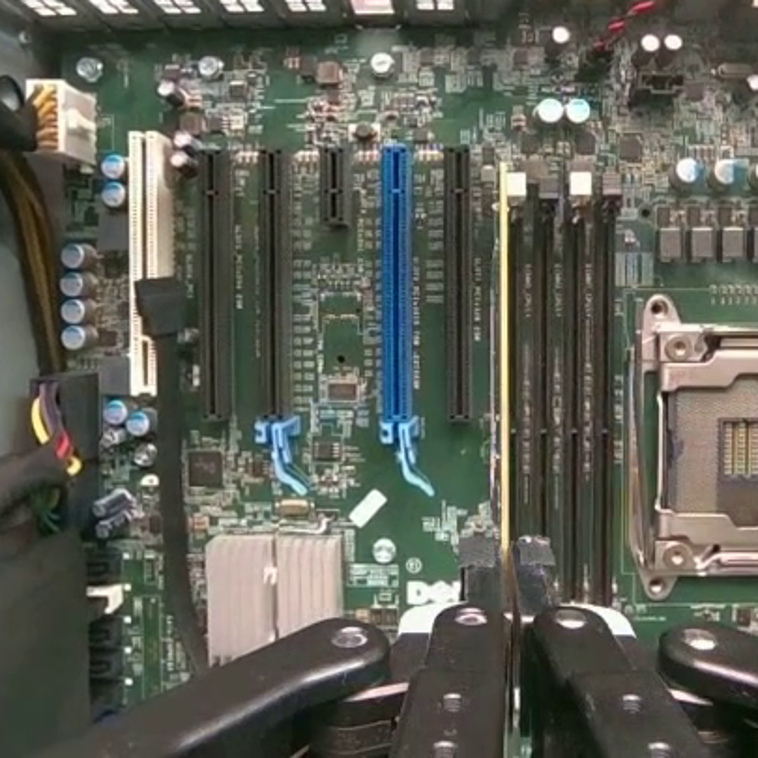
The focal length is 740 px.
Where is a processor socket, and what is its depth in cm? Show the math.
Position in the image: (751, 431)
Opposite edges: (743, 326), (743, 575)
Apparent span = 575 − 326 = 249 px
Actual span ≈ 8.3 cm
Distance from the camera = focal length × actual span ÷ apparent span = 740 × 8.3 ÷ 249 = 24.7 cm
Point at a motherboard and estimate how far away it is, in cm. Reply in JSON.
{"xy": [526, 276], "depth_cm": 24.8}
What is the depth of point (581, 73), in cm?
24.8
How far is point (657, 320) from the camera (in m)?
0.25
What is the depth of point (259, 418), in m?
0.25
